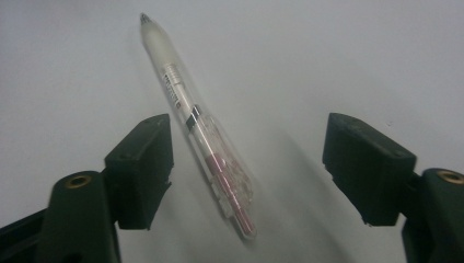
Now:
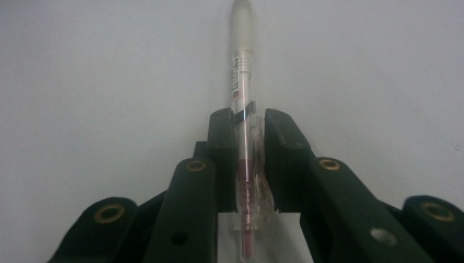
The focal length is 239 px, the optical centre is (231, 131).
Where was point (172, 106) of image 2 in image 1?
[128, 123]
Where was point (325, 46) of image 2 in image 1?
[267, 51]
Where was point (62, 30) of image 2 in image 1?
[20, 66]
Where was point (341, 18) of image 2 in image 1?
[281, 23]
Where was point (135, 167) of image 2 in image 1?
hidden
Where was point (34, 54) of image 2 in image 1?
out of view
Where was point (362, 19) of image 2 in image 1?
[299, 22]
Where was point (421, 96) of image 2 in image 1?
[356, 85]
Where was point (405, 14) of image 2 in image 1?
[337, 14]
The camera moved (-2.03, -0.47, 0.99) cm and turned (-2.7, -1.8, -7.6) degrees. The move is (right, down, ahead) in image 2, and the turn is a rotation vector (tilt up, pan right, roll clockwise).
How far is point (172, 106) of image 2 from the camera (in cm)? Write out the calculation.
Match in image 1: (128, 123)
Lens distortion: small
Corrected for the turn = (128, 123) rotated by (2.7, 1.8, 7.6) degrees = (139, 99)
Disparity in x = 139 - 172 = -33 px
Pixels from centre = 139 - 231 = -92 px
Depth = (focal length * move right - pixels from centre * move ahead) / disparity = (239 * (-2.03) - (-92) * 0.99) / (-33) = (-485.17 - (-91.08)) / (-33) = -394.09 / (-33) = 11.9 cm
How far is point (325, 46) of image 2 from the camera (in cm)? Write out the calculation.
Match in image 1: (267, 51)
Lens distortion: small
Corrected for the turn = (267, 51) rotated by (2.7, 1.8, 7.6) degrees = (287, 44)
Disparity in x = 287 - 325 = -38 px
Pixels from centre = 287 - 231 = 56 px
Depth = (focal length * move right - pixels from centre * move ahead) / disparity = (239 * (-2.03) - 56 * 0.99) / (-38) = (-485.17 - 55.44) / (-38) = -540.61 / (-38) = 14.2 cm
